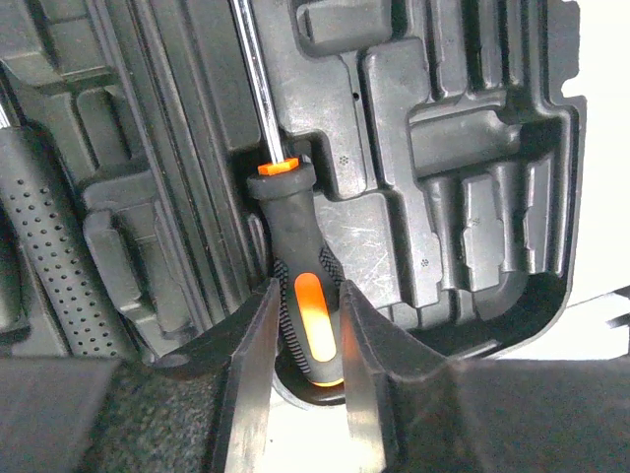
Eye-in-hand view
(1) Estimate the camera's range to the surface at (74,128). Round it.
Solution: I'd say 5 inches.
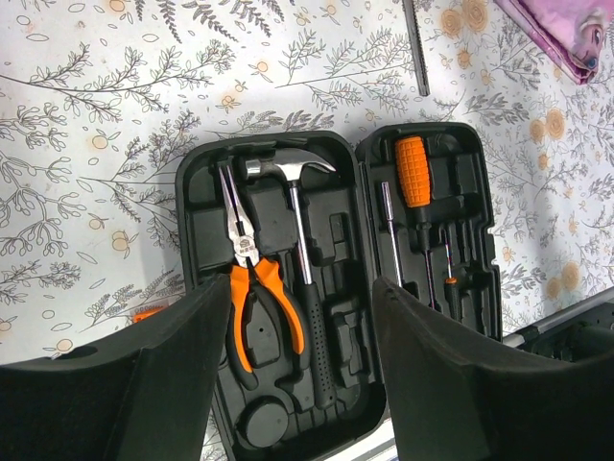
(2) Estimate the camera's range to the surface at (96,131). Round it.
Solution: I'd say 10 inches.
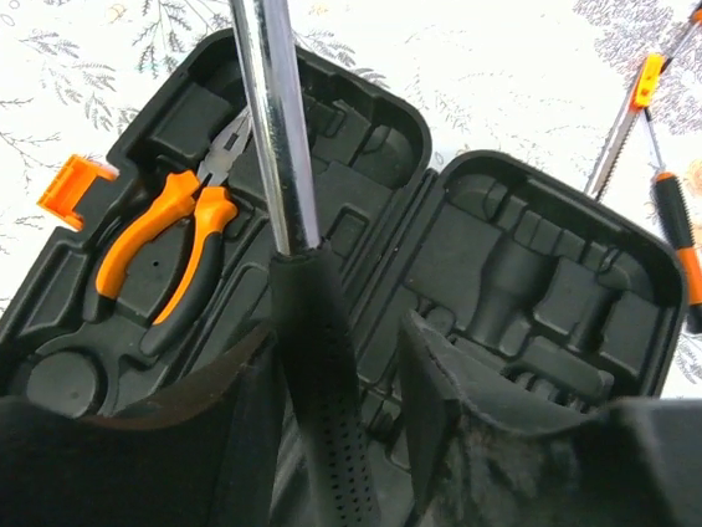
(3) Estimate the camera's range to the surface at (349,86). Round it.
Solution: I'd say 11 inches.
